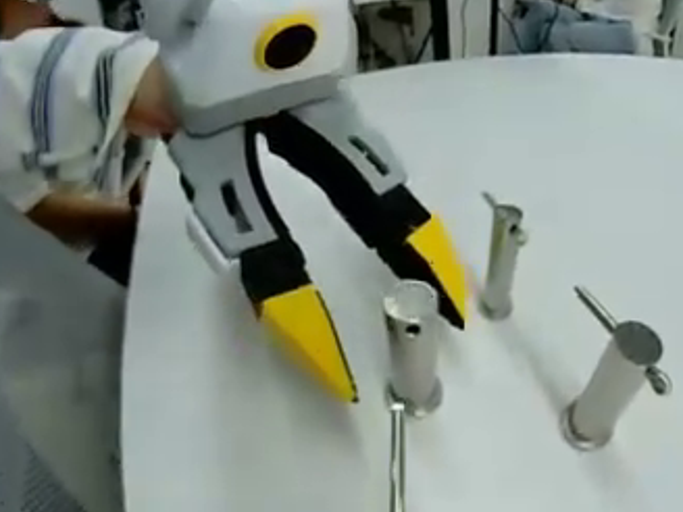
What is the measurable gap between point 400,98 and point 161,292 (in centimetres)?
31.5

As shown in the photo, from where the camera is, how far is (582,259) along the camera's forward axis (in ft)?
0.793

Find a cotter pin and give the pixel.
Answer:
(396, 479)

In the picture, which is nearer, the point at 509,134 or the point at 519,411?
the point at 519,411

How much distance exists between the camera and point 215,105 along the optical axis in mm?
167

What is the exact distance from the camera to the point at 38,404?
0.186 metres

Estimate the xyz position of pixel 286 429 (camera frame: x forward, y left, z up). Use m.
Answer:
(0.189, 0.026, -0.078)

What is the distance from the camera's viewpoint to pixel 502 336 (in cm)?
20.9

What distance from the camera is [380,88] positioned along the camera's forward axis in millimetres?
485

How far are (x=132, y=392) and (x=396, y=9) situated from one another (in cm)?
244.5

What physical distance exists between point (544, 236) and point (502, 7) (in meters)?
2.015

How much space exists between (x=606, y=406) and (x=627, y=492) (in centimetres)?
4.6

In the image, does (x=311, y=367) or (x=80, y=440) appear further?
(x=80, y=440)

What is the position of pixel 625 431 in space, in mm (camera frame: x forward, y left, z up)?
(157, -128, -75)

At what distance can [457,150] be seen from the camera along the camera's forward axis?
352 millimetres

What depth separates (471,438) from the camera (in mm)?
171

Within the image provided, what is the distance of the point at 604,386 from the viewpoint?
0.134m

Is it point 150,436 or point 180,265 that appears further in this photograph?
point 180,265
